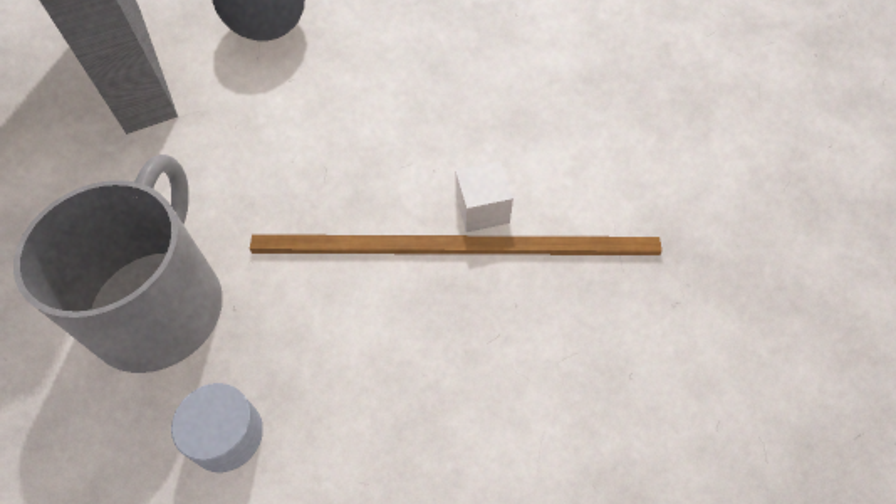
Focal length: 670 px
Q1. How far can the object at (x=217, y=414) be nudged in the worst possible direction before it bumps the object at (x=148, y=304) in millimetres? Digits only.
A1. 34

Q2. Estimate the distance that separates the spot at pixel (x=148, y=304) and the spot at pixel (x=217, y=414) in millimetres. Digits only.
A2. 64

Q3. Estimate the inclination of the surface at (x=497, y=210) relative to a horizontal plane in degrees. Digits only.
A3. 89

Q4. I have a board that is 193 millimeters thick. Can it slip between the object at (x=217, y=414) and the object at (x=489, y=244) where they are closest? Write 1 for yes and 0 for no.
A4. 0

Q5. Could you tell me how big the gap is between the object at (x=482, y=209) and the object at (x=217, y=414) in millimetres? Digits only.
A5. 161

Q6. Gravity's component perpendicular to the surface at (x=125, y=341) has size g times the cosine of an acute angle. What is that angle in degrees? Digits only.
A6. 90

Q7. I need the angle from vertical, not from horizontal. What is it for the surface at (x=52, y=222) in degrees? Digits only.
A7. 1

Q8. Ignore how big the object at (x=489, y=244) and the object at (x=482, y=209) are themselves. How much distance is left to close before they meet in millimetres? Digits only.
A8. 6

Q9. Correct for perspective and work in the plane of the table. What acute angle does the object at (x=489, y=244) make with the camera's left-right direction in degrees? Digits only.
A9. 1

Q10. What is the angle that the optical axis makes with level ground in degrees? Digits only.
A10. 61

